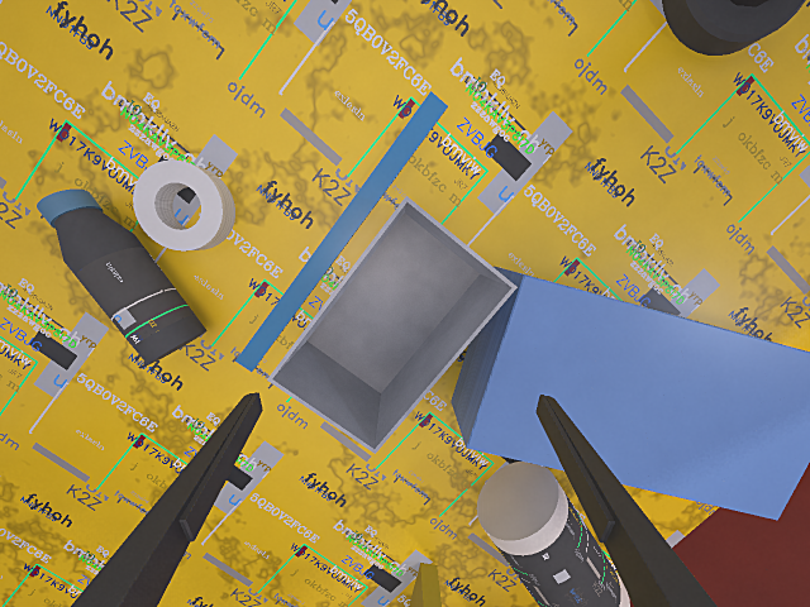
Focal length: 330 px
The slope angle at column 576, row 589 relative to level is 6 deg.
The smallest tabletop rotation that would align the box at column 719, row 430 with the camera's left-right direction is 15 deg.
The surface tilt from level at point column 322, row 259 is 1 deg.
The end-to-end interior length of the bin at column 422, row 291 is 13 centimeters.
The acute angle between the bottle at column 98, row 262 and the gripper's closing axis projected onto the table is 58 deg.
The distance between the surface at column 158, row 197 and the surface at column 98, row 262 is 6 centimeters.
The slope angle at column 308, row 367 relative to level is 90 deg.
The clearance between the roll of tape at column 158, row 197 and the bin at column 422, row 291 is 9 centimeters.
